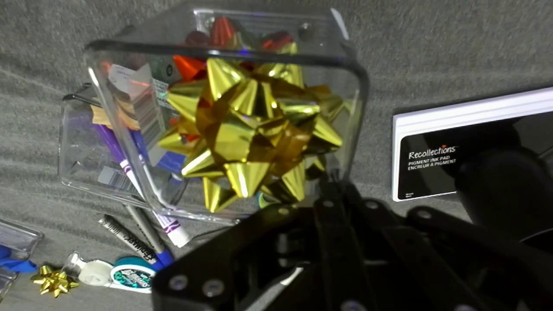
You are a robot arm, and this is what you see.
<question>is the spot at (78,104) closer than 0.5 meters to the camera
(Y/N)</question>
<answer>Y.</answer>
<question>is the spot at (253,96) closer than 0.094 meters to the camera
(Y/N)</question>
<answer>N.</answer>
<question>is the spot at (113,18) closer than 0.5 meters to the camera
(Y/N)</question>
<answer>Y.</answer>
